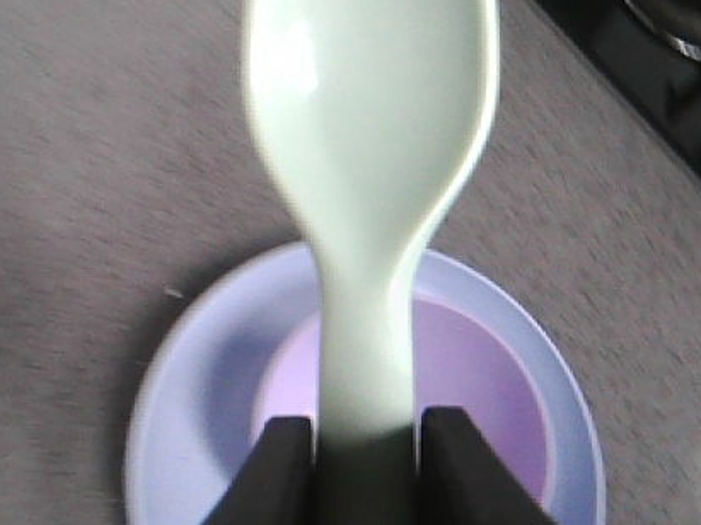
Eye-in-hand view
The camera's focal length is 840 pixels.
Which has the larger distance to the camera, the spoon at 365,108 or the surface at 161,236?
the surface at 161,236
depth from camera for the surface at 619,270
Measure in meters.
roughly 0.490 m
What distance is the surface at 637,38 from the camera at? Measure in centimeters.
roughly 55.6 cm
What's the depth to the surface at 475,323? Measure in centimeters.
roughly 41.0 cm
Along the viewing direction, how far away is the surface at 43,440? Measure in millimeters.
roughly 364 mm
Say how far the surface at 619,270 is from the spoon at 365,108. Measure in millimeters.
roughly 397 mm
